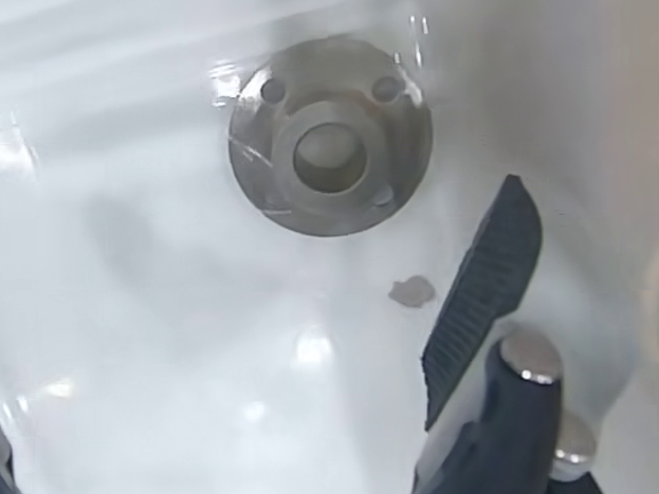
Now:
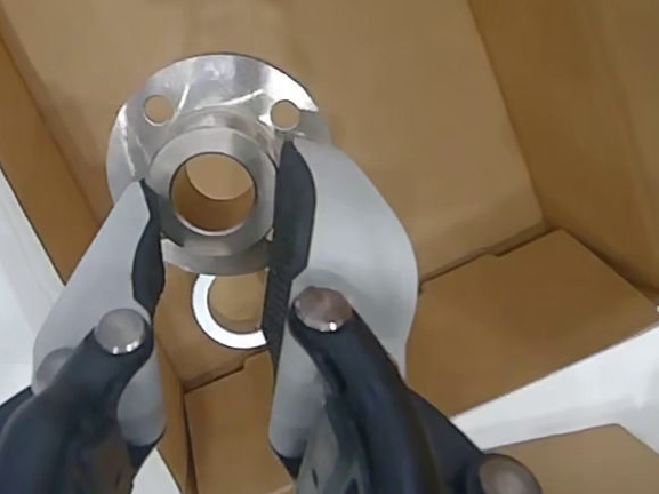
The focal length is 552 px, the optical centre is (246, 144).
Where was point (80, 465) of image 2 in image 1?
on the gripper
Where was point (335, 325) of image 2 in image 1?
on the gripper
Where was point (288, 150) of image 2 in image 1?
moved
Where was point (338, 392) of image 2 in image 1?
on the gripper
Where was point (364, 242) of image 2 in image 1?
moved
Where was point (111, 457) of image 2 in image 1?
on the gripper
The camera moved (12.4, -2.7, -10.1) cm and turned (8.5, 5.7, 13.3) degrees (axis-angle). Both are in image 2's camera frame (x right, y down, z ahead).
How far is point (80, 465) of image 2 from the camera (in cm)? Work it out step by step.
Same point in image 1: it moves with the camera, so can't triangulate
Estimated depth ≈ 7.2 cm
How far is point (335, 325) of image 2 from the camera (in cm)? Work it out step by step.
Same point in image 1: it moves with the camera, so can't triangulate
Estimated depth ≈ 8.3 cm
